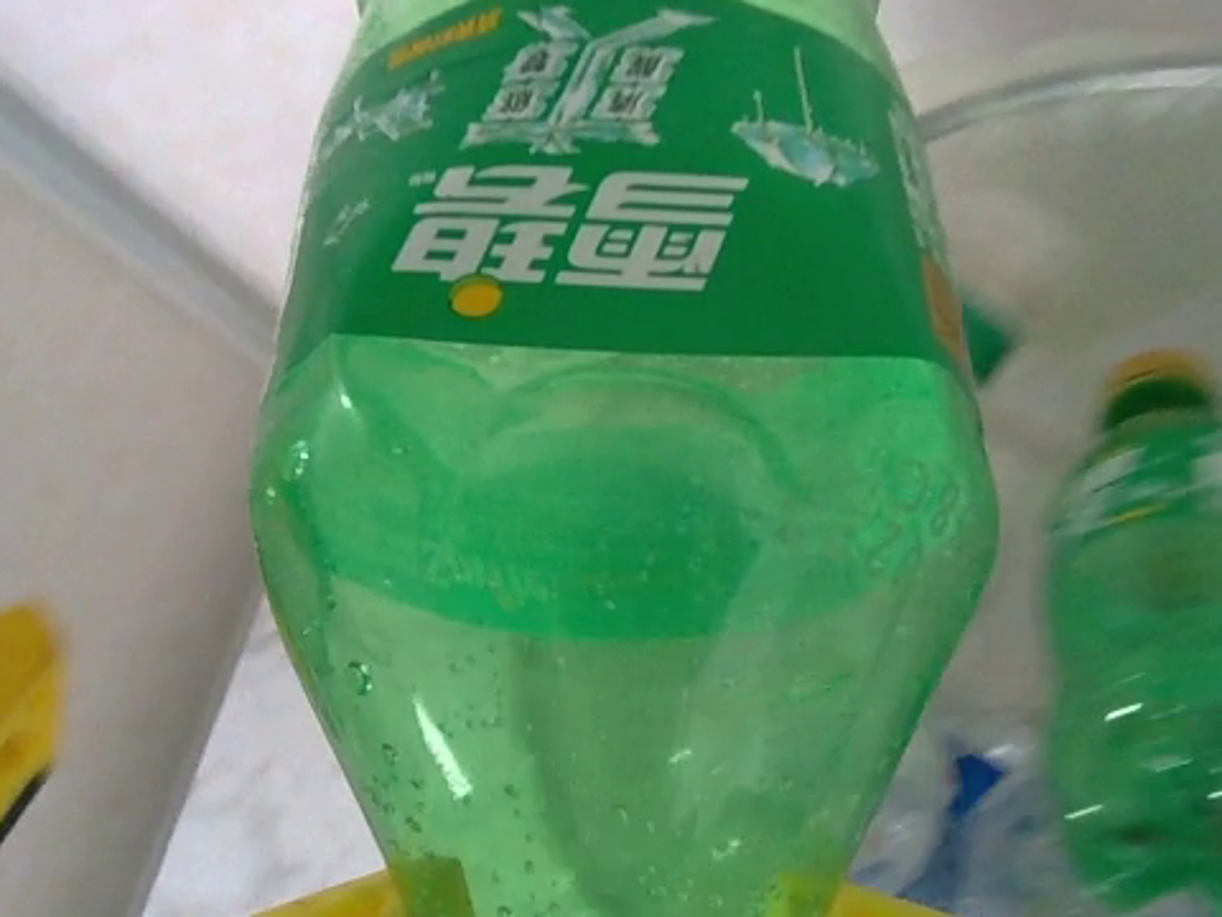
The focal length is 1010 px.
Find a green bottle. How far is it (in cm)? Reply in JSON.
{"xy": [625, 503], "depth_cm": 6.4}
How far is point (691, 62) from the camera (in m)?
0.081
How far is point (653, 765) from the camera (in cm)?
6.3
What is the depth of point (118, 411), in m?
0.784
